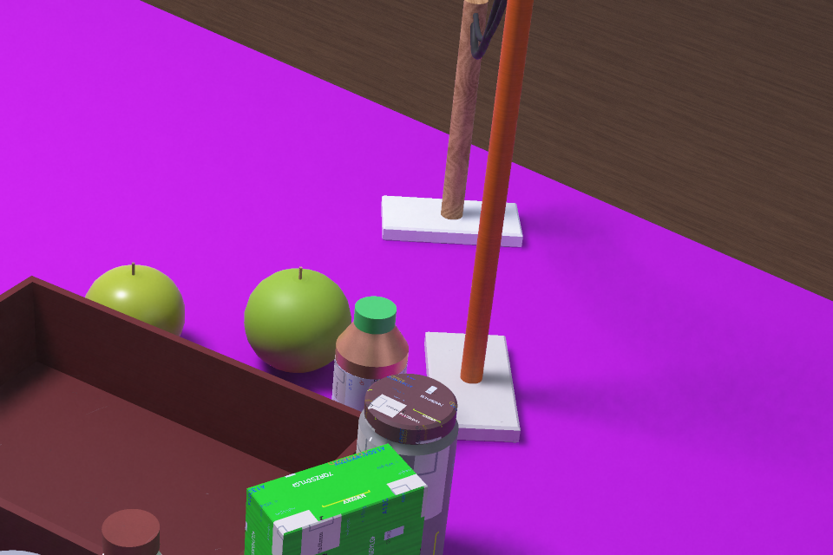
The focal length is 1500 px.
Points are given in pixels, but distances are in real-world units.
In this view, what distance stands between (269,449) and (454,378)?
0.560 ft

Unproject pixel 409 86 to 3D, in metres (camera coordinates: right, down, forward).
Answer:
(-0.018, -0.474, 3.723)

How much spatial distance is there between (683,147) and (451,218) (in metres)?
2.274

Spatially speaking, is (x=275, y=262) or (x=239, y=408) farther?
(x=275, y=262)

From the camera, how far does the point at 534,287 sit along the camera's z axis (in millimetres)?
1324

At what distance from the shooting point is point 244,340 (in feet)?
3.989

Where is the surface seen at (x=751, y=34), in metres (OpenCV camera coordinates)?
(0.941, -0.683, 4.220)

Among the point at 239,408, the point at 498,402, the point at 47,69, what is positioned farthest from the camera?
the point at 47,69

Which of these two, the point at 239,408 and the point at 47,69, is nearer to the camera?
the point at 239,408

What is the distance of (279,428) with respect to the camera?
3.479 ft

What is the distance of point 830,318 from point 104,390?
63.1 centimetres

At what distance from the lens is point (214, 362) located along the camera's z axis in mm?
1064

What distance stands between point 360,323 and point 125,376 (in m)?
0.188

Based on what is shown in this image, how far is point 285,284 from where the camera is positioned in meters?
1.152

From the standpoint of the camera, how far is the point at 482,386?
1.165 metres

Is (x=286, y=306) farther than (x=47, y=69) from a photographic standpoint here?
No

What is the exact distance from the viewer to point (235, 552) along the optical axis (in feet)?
3.280

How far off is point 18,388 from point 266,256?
0.914ft

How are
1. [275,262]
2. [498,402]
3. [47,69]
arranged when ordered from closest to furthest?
[498,402], [275,262], [47,69]

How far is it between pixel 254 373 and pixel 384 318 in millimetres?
99

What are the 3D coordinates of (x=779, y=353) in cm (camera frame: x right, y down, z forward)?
(30.6, 6.4, 126.9)

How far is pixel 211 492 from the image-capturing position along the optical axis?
1050 mm

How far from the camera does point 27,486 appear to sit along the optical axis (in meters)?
1.037
